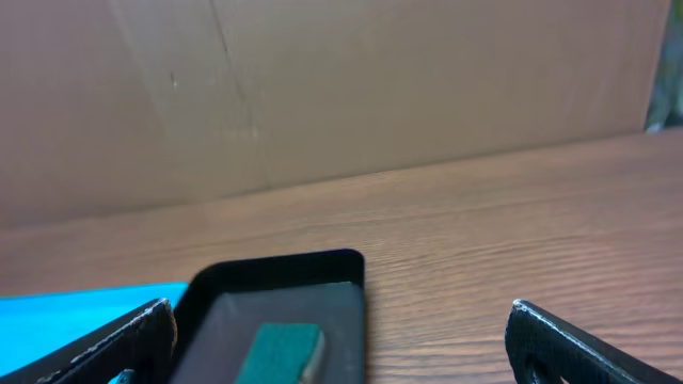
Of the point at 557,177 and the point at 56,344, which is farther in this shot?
the point at 557,177

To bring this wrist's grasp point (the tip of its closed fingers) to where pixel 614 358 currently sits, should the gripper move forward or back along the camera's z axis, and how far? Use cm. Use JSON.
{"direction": "back", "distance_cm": 3.3}

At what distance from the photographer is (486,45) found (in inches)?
20.92

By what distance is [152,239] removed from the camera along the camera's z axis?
561 mm

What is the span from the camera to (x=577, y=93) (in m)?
0.566

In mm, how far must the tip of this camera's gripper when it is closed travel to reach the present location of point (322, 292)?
284

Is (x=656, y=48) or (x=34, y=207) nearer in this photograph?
(x=656, y=48)

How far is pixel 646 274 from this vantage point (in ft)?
1.028

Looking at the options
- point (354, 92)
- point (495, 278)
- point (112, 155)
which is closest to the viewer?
point (495, 278)

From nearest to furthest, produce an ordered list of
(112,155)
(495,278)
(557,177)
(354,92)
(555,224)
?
(495,278), (555,224), (557,177), (354,92), (112,155)

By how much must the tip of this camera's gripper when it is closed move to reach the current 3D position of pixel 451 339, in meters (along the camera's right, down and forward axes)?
(0.096, 0.091, 0.196)

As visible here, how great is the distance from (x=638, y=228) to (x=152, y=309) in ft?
1.528

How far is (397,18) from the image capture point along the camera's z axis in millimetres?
515

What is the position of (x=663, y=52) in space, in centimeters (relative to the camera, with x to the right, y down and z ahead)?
(50.3, -21.4, 53.3)

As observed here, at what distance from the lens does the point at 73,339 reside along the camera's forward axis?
0.375 metres

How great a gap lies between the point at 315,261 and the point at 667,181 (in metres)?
0.458

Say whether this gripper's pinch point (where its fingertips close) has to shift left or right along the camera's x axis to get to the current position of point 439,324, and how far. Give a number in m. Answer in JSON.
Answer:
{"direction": "right", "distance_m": 0.090}

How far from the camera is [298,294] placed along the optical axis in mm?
373

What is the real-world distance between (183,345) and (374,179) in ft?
1.261

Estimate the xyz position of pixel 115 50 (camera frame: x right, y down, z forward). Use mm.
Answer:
(-350, -220, 539)

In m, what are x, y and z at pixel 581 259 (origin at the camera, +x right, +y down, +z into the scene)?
(0.244, 0.069, 0.344)

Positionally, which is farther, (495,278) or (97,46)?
(97,46)

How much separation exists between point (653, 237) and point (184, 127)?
2.166 ft

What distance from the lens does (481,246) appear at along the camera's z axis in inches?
15.41

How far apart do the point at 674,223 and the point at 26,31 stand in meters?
0.902

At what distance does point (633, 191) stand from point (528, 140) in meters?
0.199

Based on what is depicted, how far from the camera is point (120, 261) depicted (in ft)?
1.682
